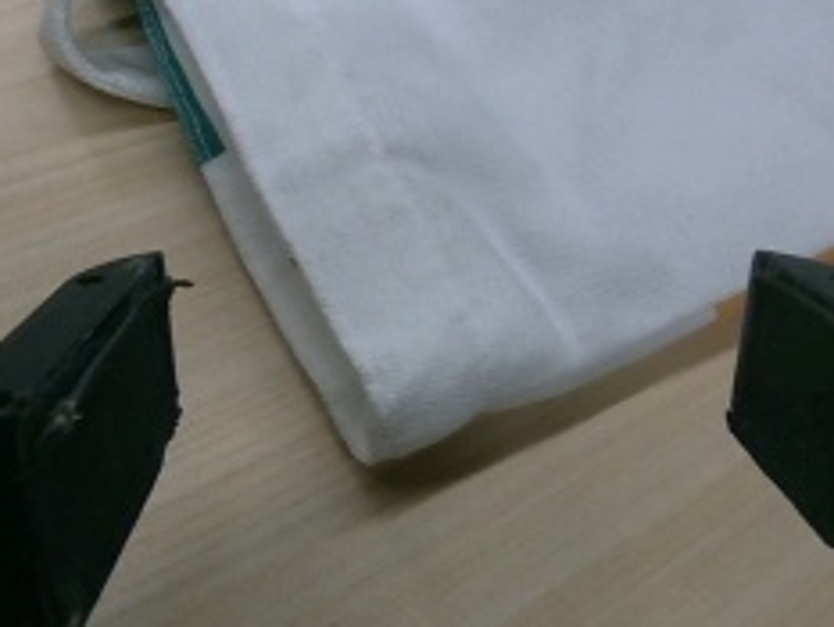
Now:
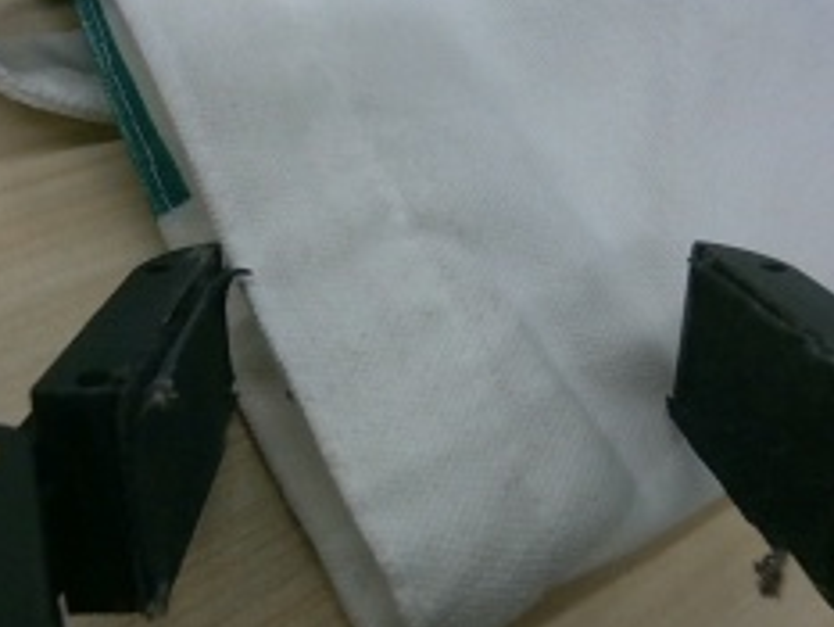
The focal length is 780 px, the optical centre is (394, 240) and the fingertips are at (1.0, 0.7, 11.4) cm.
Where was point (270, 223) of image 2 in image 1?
[280, 153]
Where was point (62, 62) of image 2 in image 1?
[135, 67]
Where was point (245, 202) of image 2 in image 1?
[262, 139]
